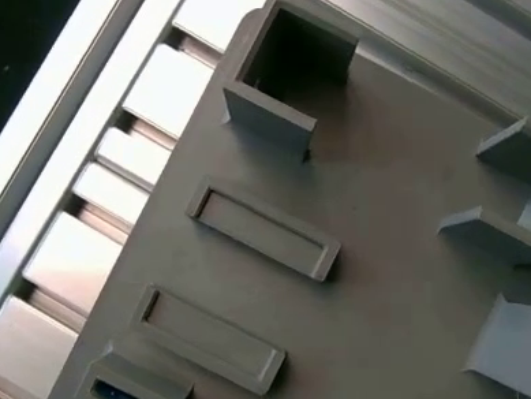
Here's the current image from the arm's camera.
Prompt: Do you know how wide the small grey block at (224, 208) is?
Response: 1.7 cm

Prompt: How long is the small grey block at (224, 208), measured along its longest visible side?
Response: 5.7 cm

